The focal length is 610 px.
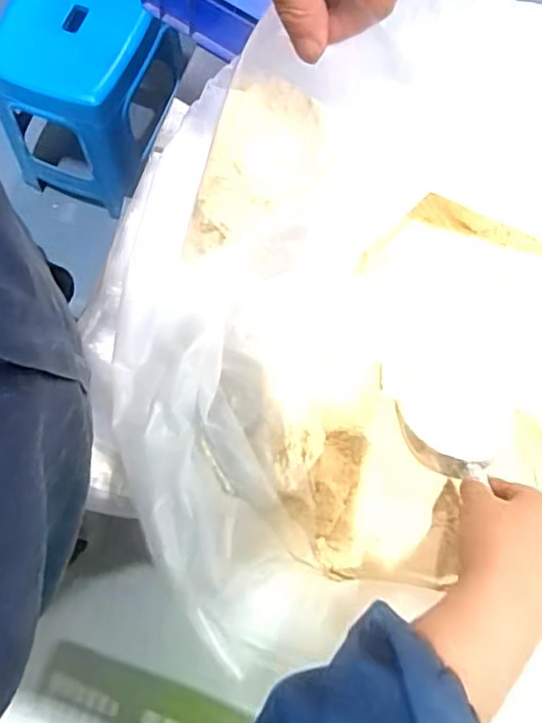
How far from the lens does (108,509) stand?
639 millimetres

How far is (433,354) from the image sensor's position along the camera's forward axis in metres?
0.63

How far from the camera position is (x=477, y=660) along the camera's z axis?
356mm

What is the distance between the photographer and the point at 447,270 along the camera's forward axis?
61.9 centimetres

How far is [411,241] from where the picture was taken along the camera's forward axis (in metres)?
0.62

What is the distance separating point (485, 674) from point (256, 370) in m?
0.24

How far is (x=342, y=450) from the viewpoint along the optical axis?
0.59m

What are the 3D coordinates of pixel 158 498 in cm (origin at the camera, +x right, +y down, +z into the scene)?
(-7.8, 8.2, 43.7)

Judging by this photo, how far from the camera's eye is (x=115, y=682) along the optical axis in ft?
2.10

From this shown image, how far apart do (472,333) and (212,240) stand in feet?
1.03

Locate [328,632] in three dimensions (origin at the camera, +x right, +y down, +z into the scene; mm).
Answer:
(35, 167, 465)

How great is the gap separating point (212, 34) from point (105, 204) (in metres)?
0.77

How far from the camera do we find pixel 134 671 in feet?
2.11

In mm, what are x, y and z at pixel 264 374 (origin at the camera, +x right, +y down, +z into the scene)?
(-7, 1, 506)

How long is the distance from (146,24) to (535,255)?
827 mm

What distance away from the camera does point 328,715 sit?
12.99 inches
